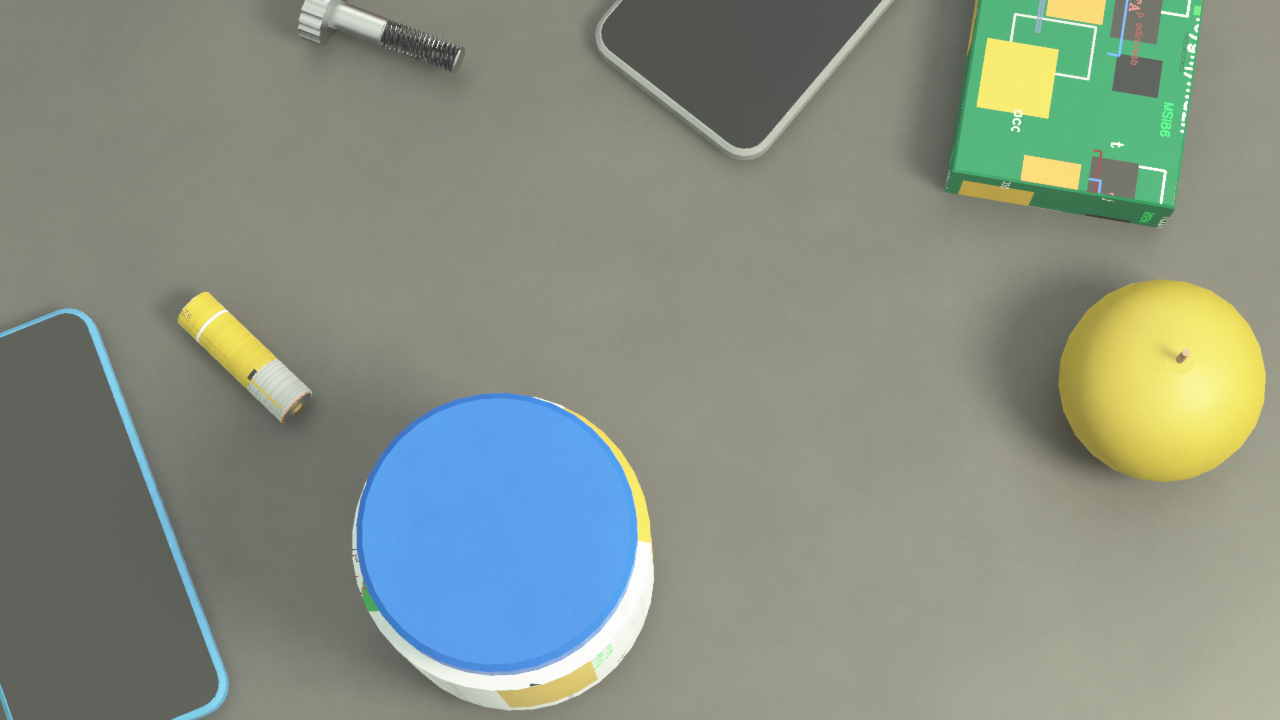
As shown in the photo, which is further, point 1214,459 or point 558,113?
point 558,113

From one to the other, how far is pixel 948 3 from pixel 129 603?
0.342m

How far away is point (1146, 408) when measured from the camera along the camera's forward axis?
2.474ft

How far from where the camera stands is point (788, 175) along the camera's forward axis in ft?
2.726

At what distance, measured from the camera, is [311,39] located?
2.726 ft

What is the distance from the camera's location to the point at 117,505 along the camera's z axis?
801 mm

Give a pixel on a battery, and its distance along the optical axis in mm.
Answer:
[244, 357], 806 mm

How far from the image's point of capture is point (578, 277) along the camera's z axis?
824mm

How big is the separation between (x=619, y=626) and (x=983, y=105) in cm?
22.1

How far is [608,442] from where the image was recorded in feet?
2.402

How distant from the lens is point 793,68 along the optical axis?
83.1 cm

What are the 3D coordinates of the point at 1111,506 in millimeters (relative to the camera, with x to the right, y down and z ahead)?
(155, 48, 803)

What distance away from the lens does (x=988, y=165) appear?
0.805m

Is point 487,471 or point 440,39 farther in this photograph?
point 440,39

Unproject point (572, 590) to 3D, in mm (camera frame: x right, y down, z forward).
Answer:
(-19, 66, 704)

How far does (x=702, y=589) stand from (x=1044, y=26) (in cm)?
21.9

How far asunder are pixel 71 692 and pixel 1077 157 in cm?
37.1
